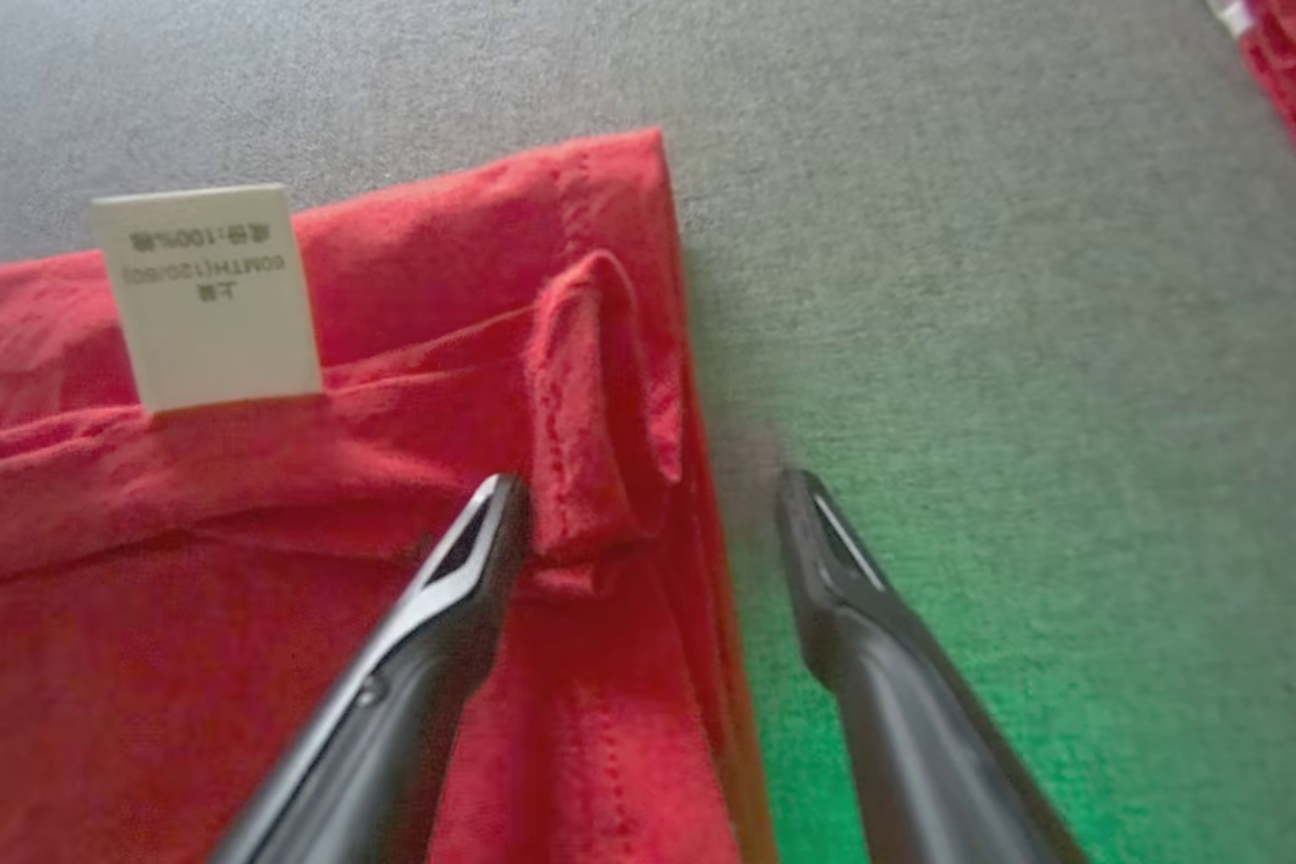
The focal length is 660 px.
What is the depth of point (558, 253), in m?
0.109
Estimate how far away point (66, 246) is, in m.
0.149
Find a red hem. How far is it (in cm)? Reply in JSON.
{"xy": [596, 407], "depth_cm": 9.4}
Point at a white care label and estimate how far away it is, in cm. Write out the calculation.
Pixel: (205, 293)
Edges: (189, 191), (223, 402)
Apparent size = sqrt((223 - 189)^2 + (402 - 191)^2) = 214 px
Real size ≈ 3.2 cm
Depth = focal length * real size / apparent size = 660 * 3.2 / 214 = 9.9 cm
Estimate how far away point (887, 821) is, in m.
0.061
